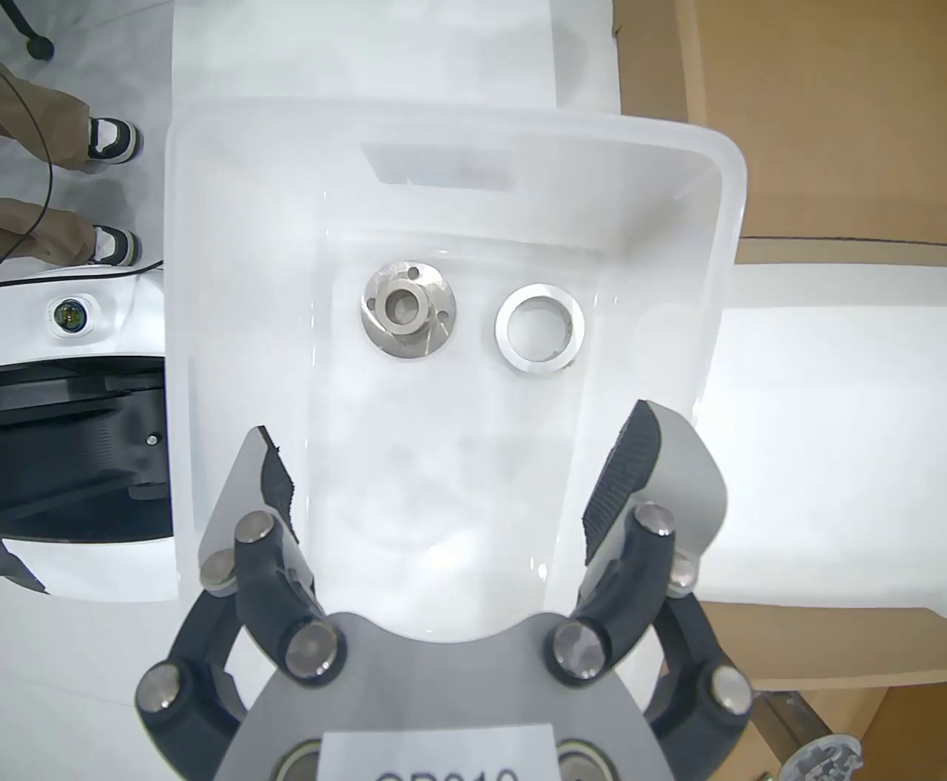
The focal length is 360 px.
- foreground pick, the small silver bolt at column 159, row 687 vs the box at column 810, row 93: the small silver bolt
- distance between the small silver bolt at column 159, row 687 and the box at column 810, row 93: 15 inches
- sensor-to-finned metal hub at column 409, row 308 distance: 8 inches
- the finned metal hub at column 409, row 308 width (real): 2 inches
